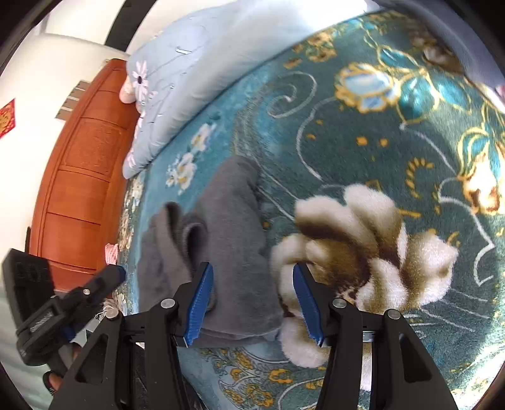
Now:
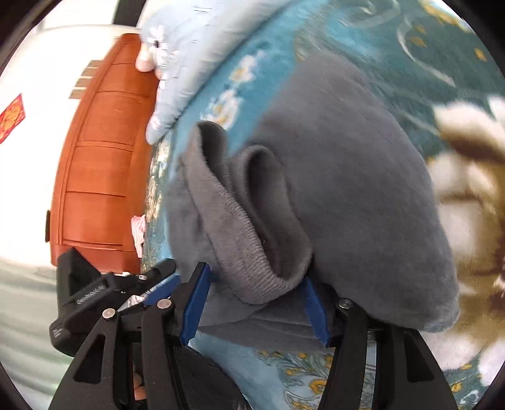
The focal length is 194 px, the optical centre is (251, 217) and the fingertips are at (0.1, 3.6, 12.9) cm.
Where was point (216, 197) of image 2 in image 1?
[173, 253]
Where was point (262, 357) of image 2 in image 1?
[203, 356]
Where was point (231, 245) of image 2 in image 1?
[176, 282]
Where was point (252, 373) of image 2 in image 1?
[199, 371]
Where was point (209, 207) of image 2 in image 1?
[168, 258]
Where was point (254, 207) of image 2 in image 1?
[191, 262]
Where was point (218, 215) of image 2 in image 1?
[173, 264]
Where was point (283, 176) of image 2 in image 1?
[208, 244]
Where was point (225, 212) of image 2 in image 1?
[177, 263]
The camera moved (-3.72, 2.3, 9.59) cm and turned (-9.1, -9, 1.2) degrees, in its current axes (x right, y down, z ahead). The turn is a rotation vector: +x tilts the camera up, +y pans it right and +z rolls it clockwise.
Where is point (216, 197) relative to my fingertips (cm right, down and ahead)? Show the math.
Same point in image 1: (173, 253)
Lens distortion: too large to triangulate
Estimated depth ≈ 11.5 cm
Right of the camera = (x - centre x) * depth / focal length = (216 - 251) * 11.5 / 194 = -2.1 cm
Down from the camera = (y - centre y) * depth / focal length = (197 - 217) * 11.5 / 194 = -1.2 cm
From the fingertips = (right, down, depth) - fingertips = (-2.1, -1.2, 11.5) - (0.1, 3.6, 12.9) = (-2.2, -4.8, -1.4) cm
Between the fingers? no
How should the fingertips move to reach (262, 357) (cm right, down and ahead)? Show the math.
Same point in image 1: (203, 356)
Lens distortion: too large to triangulate
Estimated depth ≈ 14.6 cm
Right of the camera ≈ 1.0 cm
Down from the camera ≈ 13.1 cm
From the fingertips = (right, down, depth) - fingertips = (1.0, 13.1, 14.6) - (0.1, 3.6, 12.9) = (0.9, 9.5, 1.7) cm
Between the fingers? no
